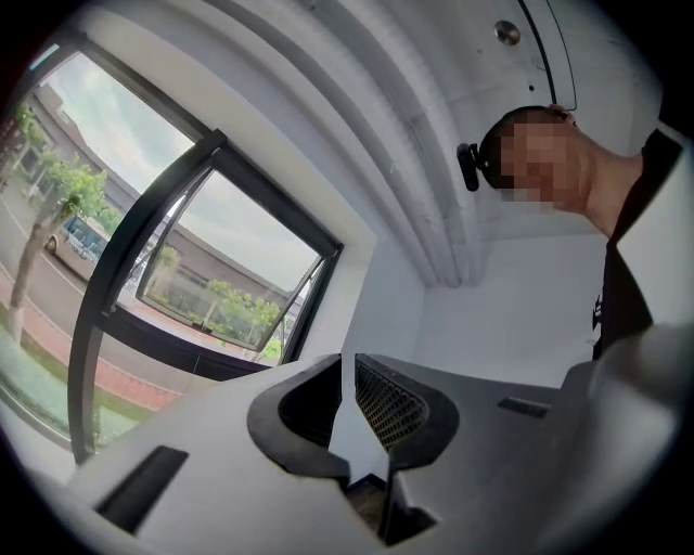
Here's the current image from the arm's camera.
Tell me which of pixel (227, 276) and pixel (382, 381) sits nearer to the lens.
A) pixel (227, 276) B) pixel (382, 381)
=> B
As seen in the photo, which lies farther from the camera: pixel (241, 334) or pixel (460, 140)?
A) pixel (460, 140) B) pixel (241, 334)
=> B
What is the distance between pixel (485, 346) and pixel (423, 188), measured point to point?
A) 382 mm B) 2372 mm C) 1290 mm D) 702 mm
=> C
